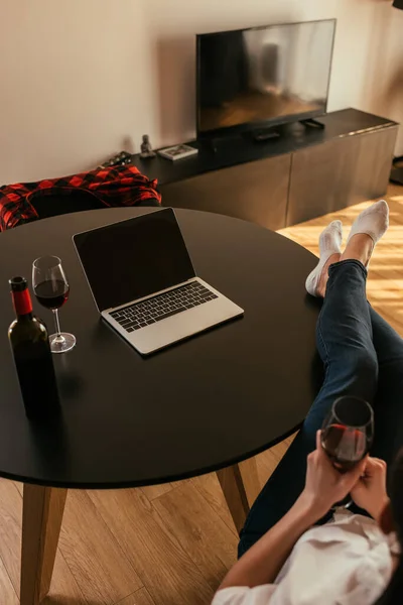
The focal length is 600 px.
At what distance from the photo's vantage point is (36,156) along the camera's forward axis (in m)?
2.85

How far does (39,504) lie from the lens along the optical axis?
1.33 meters

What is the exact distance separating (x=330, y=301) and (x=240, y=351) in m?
0.25

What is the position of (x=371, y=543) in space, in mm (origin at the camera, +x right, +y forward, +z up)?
(268, 943, -380)

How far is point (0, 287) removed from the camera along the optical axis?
1.49 meters

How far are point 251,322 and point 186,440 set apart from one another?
0.39 m

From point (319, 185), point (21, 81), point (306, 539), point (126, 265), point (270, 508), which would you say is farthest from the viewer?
point (319, 185)

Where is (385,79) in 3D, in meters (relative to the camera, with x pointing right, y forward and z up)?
(1.21, 3.95, 1.47)

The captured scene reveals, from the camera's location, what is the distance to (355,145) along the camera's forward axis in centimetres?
350

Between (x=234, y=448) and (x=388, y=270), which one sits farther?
(x=388, y=270)

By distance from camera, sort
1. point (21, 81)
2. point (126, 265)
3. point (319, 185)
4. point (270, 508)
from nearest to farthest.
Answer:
point (270, 508), point (126, 265), point (21, 81), point (319, 185)

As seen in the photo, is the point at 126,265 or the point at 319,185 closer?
the point at 126,265

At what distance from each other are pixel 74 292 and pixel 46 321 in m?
0.13

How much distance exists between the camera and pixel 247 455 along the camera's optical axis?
1.07 m

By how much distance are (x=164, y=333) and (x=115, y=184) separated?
1.24 metres

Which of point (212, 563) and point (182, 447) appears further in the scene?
point (212, 563)

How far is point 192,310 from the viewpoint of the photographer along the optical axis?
1.41 m

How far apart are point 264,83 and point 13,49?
1334 mm

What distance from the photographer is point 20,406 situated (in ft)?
3.77

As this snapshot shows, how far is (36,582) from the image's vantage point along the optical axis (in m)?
1.45

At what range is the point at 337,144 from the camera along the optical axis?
3.41 metres

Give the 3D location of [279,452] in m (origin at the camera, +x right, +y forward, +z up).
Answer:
(0.26, 2.00, -0.50)

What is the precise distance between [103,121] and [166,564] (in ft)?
6.98
